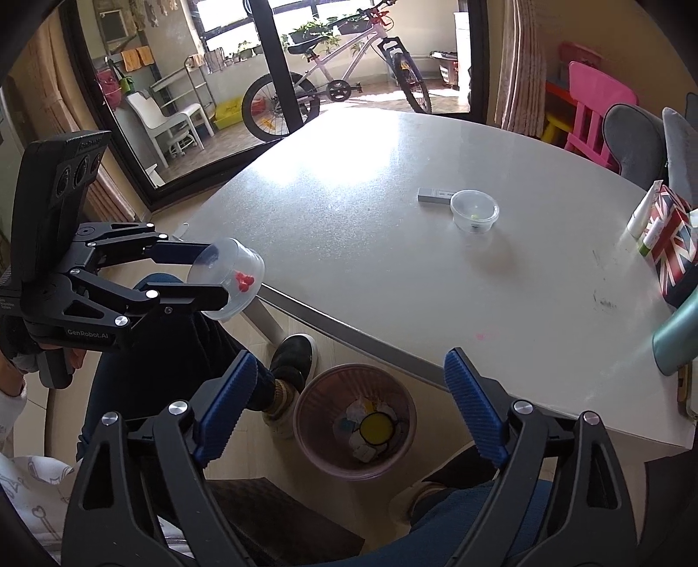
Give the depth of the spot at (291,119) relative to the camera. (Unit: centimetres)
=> ~119.6 cm.
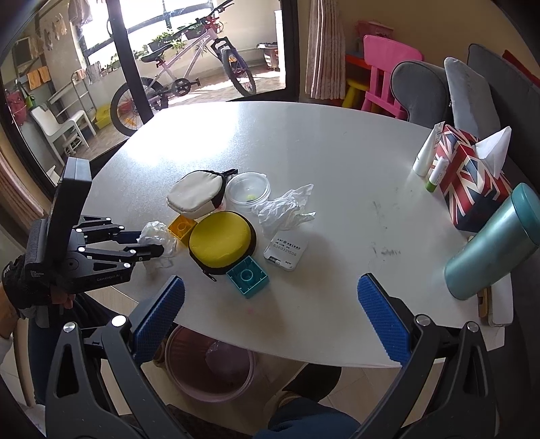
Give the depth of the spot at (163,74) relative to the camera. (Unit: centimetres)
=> ~112.0 cm.
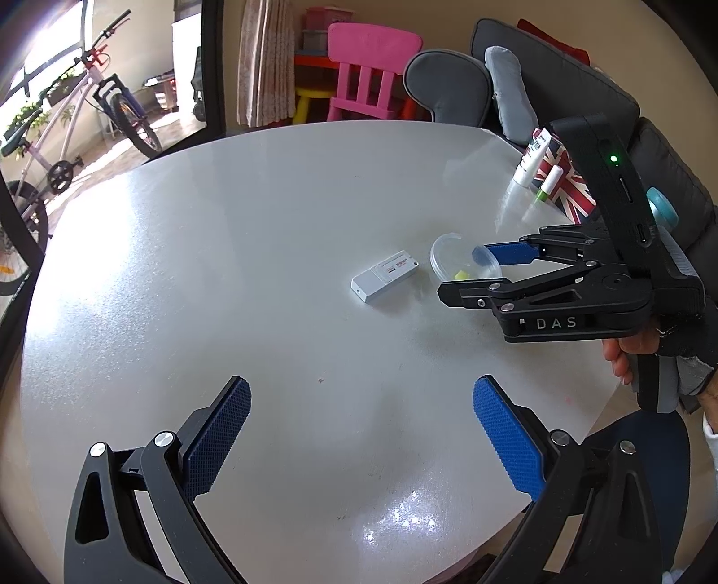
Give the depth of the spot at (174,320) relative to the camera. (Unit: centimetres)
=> ~16.9 cm.
